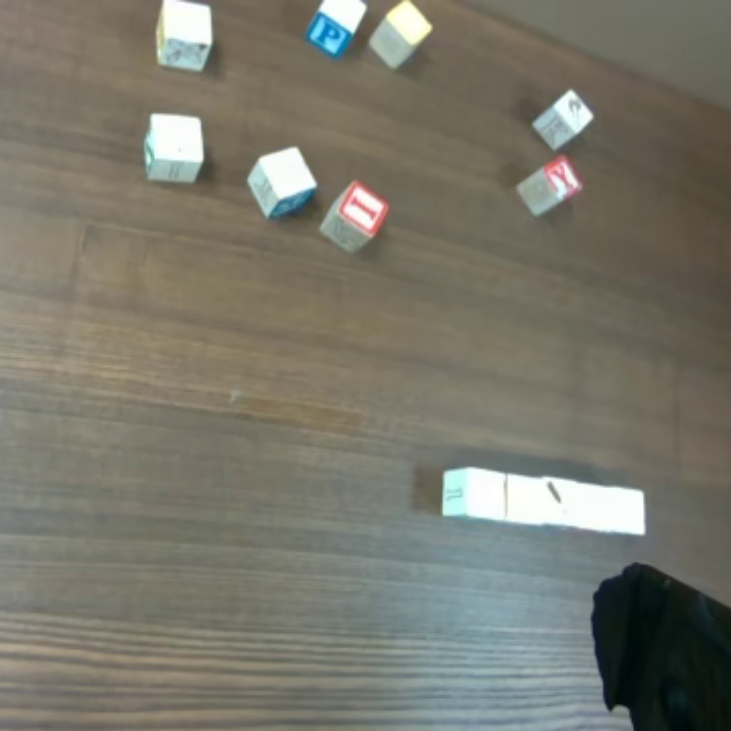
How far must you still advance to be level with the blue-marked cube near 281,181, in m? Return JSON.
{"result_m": 0.360}
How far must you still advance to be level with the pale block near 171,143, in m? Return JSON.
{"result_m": 0.348}
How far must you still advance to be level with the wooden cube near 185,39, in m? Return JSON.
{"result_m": 0.402}
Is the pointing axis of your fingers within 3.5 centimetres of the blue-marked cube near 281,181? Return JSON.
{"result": true}
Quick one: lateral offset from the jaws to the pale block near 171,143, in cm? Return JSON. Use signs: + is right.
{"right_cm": -7.9}
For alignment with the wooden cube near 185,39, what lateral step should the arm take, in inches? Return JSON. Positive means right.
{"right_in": -2.9}
